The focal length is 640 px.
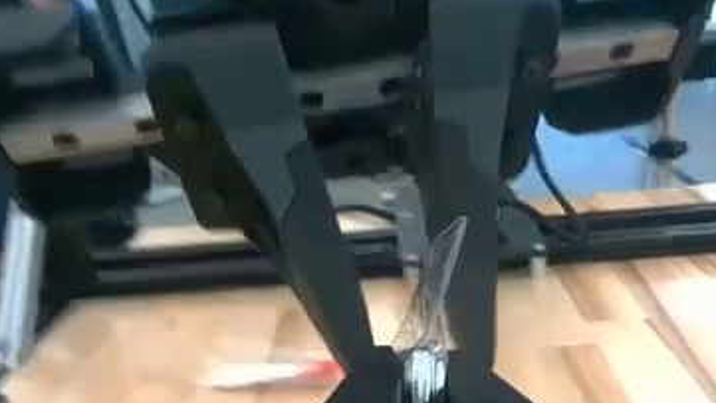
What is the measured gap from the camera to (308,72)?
16.9cm

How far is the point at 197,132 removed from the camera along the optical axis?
148 mm

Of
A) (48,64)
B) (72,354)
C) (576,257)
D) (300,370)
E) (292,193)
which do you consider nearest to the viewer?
(292,193)

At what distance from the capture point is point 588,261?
553 millimetres

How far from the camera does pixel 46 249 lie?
1.807 ft

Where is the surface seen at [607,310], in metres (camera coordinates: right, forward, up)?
(0.186, 0.470, -0.082)

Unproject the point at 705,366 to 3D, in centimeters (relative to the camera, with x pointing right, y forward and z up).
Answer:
(21.9, 39.2, -10.4)

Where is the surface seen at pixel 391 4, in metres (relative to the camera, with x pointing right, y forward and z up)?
(0.008, 0.164, 0.048)

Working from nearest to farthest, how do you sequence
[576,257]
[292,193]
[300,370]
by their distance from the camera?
[292,193] → [300,370] → [576,257]

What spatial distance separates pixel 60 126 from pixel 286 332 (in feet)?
1.140

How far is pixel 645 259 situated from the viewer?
0.549 m

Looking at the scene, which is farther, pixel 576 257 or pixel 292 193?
pixel 576 257

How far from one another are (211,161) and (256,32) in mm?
31

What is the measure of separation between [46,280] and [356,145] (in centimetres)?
46.7

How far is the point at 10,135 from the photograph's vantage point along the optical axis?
0.523ft

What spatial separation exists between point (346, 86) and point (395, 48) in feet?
0.052

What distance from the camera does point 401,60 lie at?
0.557 ft

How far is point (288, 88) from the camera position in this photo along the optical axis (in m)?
0.144

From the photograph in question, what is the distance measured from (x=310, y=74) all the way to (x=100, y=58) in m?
0.052

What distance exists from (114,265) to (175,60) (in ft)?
1.678

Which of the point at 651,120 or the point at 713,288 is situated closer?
the point at 651,120

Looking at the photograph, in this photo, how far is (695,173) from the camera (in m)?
3.268

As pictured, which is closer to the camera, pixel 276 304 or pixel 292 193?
pixel 292 193
